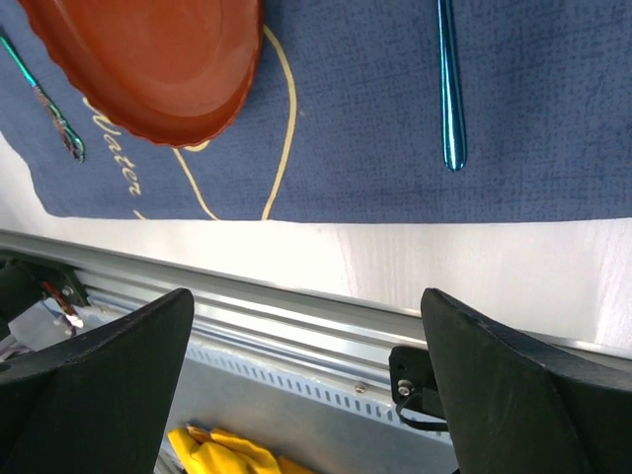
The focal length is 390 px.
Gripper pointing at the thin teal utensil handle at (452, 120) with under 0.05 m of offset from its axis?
No.
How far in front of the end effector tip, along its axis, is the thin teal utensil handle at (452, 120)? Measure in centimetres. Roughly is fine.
8 cm from the fingertips.
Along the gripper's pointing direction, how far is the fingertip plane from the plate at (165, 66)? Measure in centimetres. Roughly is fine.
The plate at (165, 66): 15 cm.
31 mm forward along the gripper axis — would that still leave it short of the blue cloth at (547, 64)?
Yes.
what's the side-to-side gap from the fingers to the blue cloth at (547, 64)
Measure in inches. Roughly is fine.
I'd say 4 in right.
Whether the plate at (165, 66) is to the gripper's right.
No.
